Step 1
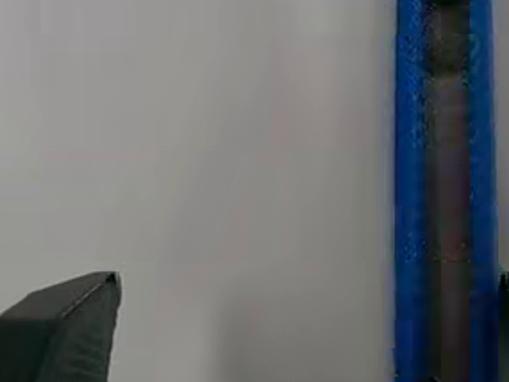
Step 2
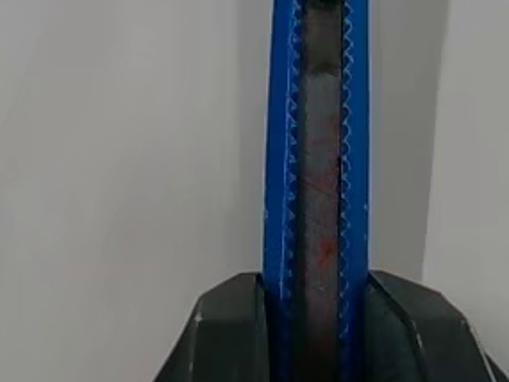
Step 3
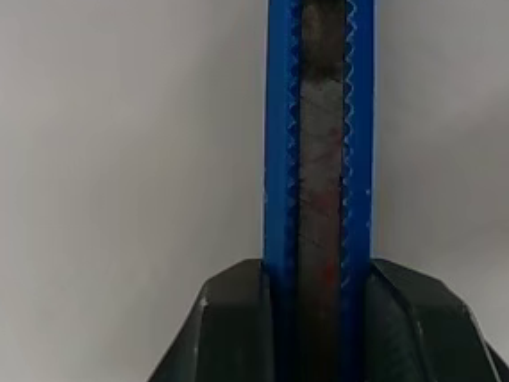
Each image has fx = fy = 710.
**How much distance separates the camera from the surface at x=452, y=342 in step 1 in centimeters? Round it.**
10 cm

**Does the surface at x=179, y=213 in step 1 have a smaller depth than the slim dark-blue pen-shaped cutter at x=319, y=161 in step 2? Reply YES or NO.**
NO

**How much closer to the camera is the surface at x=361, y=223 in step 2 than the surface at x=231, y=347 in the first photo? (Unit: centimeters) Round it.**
2 cm

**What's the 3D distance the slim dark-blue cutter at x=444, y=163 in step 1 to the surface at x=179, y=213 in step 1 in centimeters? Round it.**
5 cm

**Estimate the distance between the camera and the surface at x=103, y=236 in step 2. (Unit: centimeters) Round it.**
10 cm

